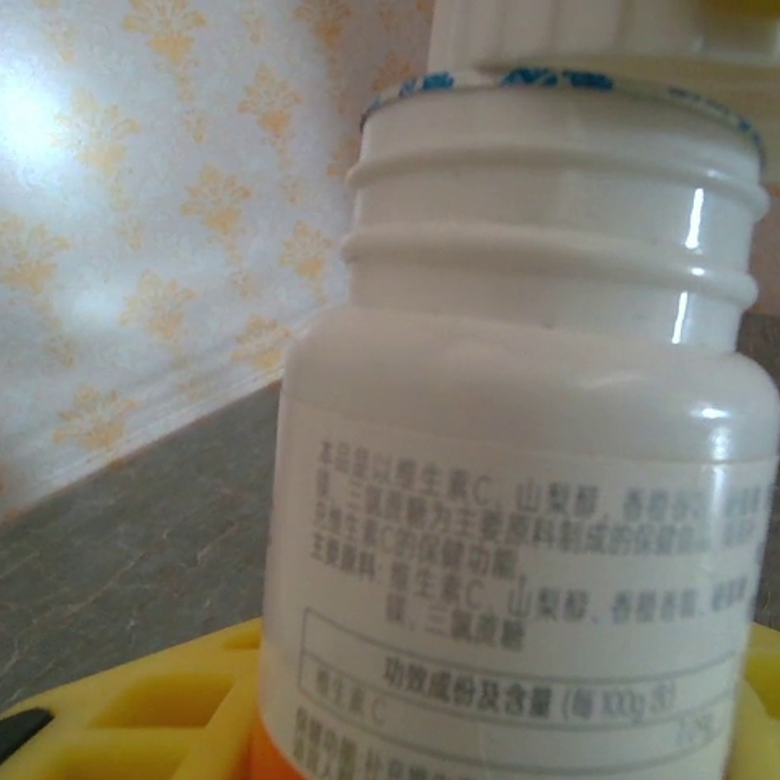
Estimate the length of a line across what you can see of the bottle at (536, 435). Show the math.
Physical span ~ 4.5 cm
Edges: (280, 413), (778, 456)
Span in pixels = sqrt((778 - 280)**2 + (456 - 413)**2) = 500 px
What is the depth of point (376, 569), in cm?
5.1
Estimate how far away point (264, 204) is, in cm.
53.5
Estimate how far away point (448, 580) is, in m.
0.05
